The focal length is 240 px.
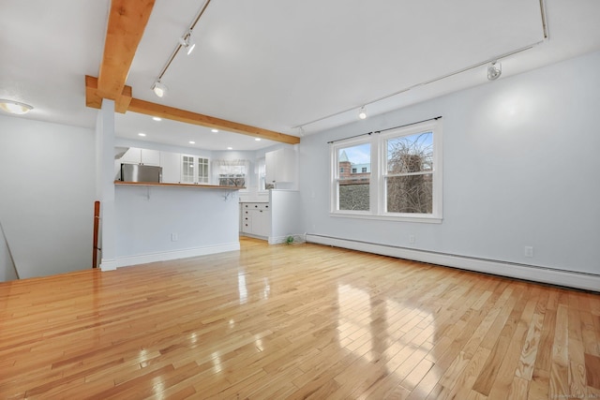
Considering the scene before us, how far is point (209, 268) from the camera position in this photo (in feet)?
11.7

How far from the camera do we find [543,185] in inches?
115

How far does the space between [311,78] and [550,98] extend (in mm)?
2818

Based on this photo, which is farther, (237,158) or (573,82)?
(237,158)

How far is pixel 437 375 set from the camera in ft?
4.49

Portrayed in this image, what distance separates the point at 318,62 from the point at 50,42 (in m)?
2.71

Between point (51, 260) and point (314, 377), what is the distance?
20.0 feet

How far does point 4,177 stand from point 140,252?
10.6ft

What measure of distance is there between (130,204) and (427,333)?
4.14m

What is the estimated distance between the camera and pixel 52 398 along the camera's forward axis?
1.20 meters

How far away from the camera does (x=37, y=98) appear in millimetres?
3758

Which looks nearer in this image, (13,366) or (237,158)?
(13,366)

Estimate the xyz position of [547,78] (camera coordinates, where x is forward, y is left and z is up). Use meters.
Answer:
(2.88, -2.90, 1.43)

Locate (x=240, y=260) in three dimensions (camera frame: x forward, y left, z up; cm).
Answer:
(402, 98, -100)

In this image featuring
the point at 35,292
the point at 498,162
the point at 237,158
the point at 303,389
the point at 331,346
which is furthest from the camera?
the point at 237,158

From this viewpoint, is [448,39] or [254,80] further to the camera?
[254,80]

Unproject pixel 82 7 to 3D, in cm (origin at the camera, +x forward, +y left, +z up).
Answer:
(199, 177, 156)

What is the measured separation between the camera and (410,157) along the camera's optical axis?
4.18 meters

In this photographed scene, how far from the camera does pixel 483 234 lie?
3.32 m

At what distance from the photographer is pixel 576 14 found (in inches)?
82.5

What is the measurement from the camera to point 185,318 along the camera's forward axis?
2033 mm

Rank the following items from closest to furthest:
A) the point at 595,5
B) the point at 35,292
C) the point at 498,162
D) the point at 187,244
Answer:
the point at 595,5 < the point at 35,292 < the point at 498,162 < the point at 187,244

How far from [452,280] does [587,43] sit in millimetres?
2839
